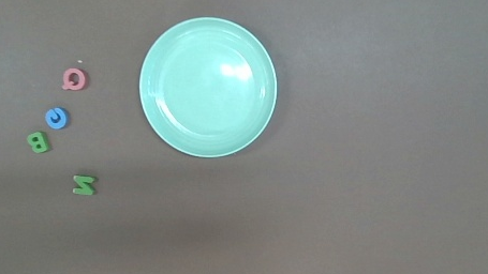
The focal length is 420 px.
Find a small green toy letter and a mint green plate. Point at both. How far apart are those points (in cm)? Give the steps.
Small green toy letter: at (85, 182), depth ≈ 65.3 cm
Mint green plate: at (208, 78), depth ≈ 61.8 cm
Gap in the image plane ≈ 25.2 cm
Depth gap = 65.3 - 61.8 = 3.5 cm
Distance = √(gap in the image plane² + depth gap²) = √(25.2² + 3.5²) = 25.4 cm
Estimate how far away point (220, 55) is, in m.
0.611
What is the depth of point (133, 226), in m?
0.669
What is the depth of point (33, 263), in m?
0.687
